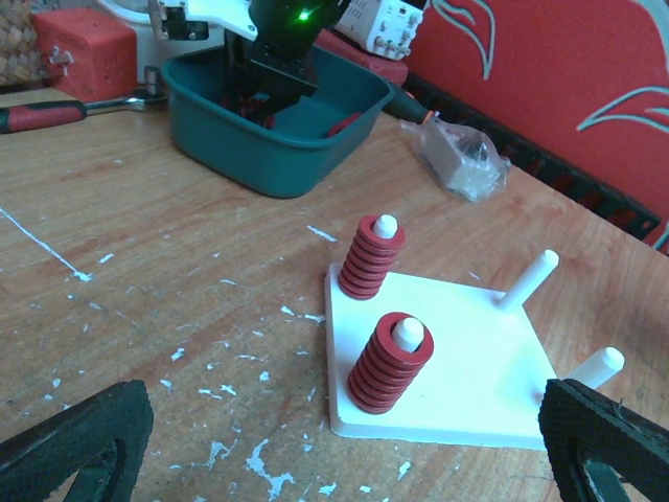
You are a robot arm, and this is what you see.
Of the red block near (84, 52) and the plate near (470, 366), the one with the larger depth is the red block.
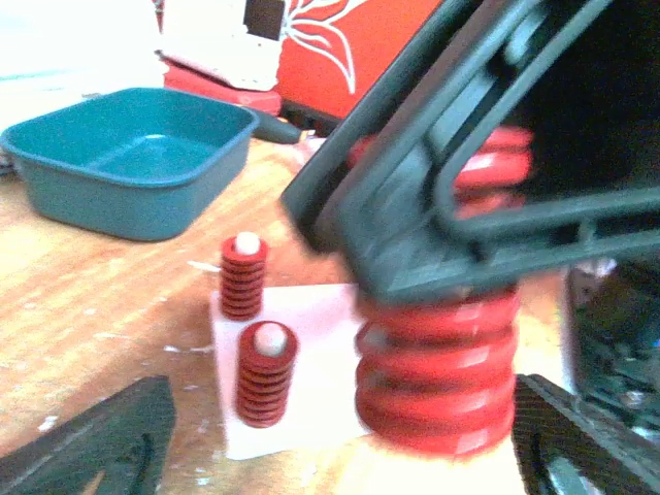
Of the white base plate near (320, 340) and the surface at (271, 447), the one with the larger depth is the white base plate near (320, 340).
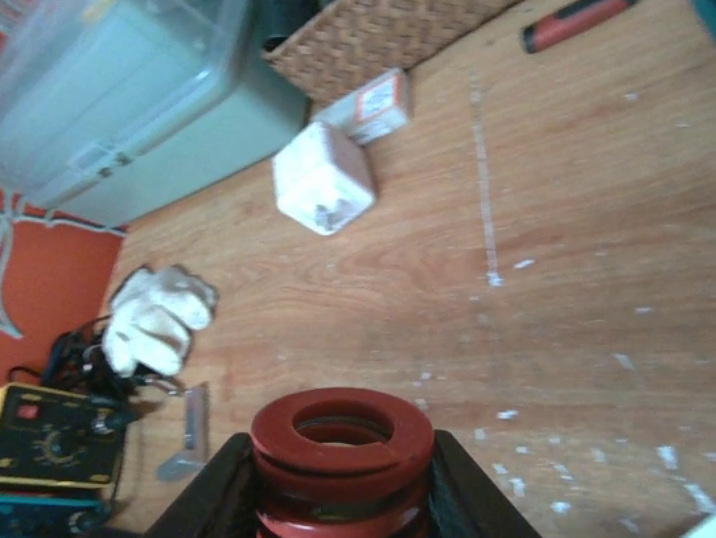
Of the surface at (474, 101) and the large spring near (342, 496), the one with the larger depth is the surface at (474, 101).
